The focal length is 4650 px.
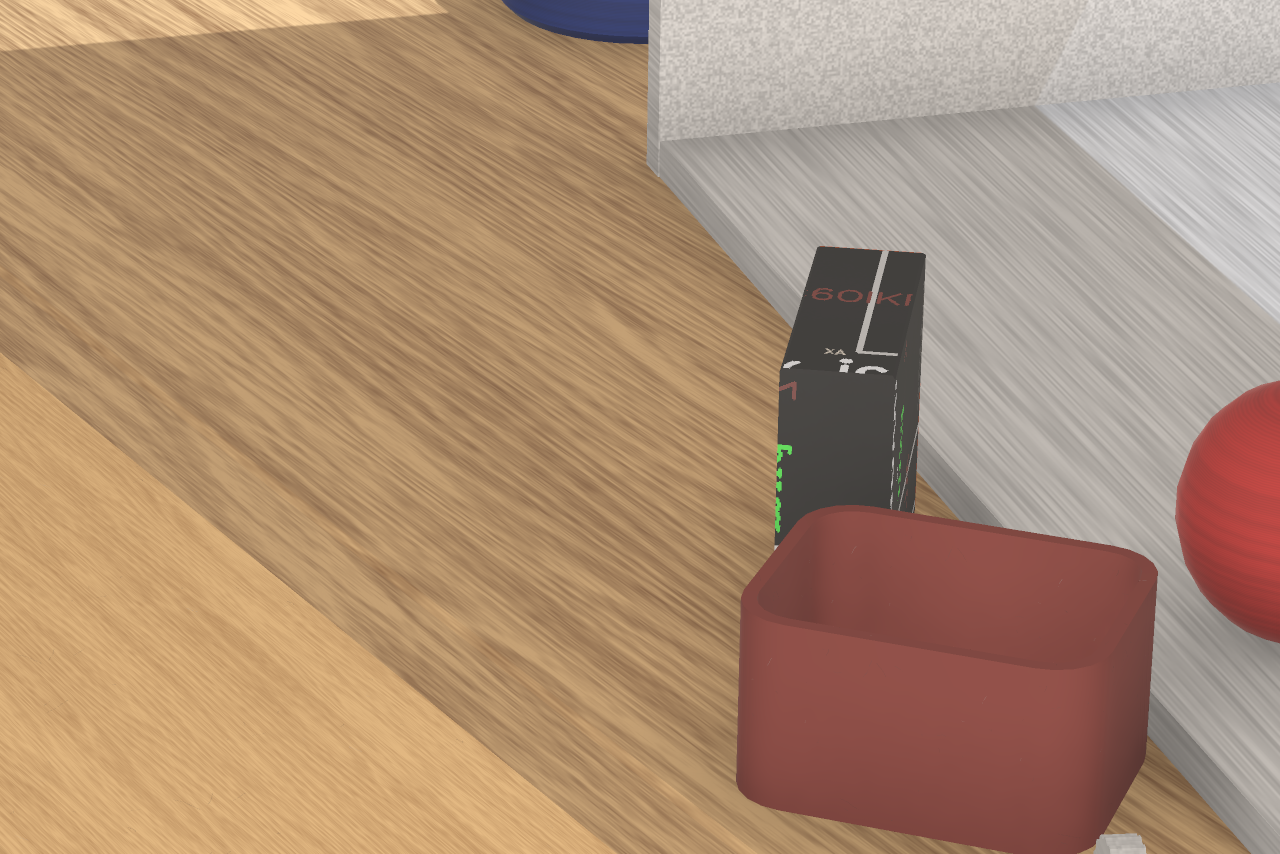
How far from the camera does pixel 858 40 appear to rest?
4.901 ft

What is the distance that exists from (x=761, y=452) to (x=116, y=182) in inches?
11.23

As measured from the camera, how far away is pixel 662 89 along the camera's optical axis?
1480 millimetres

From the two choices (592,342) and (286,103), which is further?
(286,103)

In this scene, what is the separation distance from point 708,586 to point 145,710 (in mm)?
2014

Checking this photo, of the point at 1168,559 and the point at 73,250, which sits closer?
the point at 1168,559

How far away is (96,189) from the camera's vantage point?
1474 millimetres

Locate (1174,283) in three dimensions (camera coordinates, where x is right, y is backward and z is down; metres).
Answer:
(0.159, -1.383, -0.043)

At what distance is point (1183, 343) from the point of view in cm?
134.1

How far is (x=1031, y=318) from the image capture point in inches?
53.39

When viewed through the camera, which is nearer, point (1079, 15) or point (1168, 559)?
point (1168, 559)

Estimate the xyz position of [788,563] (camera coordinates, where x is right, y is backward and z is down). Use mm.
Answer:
(36, -1123, 33)

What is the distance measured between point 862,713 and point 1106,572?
0.261 feet

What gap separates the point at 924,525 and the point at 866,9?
38.4 centimetres

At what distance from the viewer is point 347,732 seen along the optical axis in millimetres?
3168

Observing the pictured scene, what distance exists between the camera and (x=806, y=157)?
4.841 ft

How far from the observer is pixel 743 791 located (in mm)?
1113
